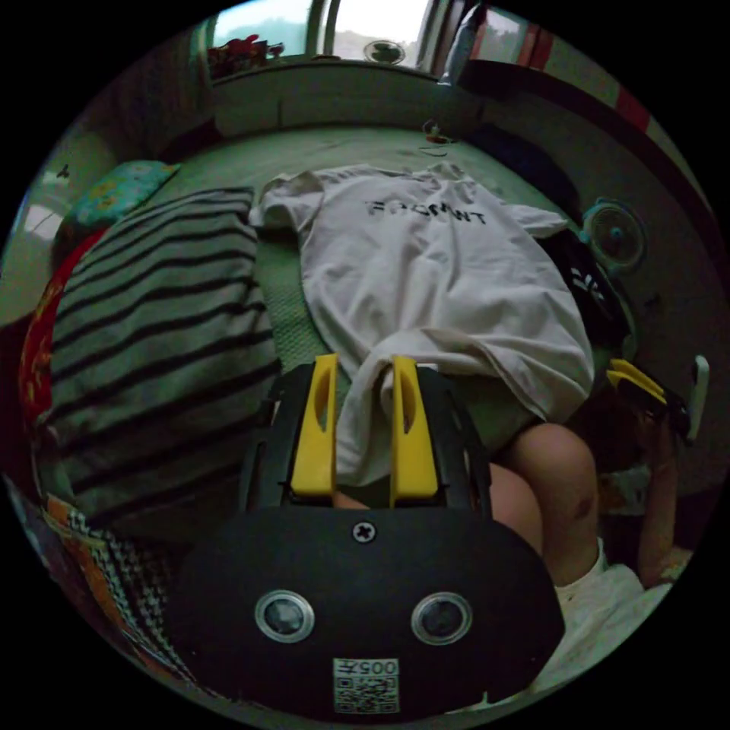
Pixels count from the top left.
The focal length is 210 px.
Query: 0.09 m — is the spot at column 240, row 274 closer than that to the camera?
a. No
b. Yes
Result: a.
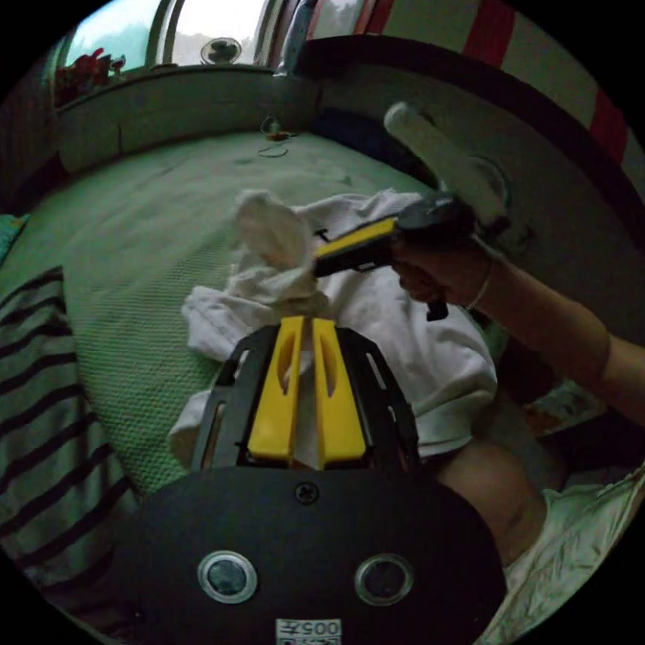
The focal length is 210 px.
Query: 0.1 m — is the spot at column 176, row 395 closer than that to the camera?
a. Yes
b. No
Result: b.
